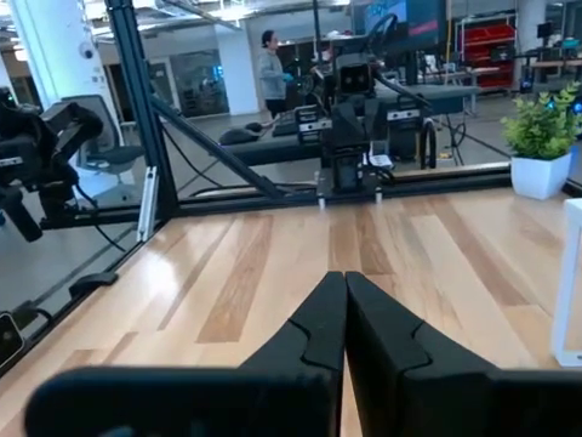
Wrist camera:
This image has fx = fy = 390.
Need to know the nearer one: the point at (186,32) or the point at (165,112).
Closer: the point at (165,112)

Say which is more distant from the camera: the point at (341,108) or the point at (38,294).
The point at (38,294) is farther.

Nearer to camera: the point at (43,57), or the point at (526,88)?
That's the point at (43,57).

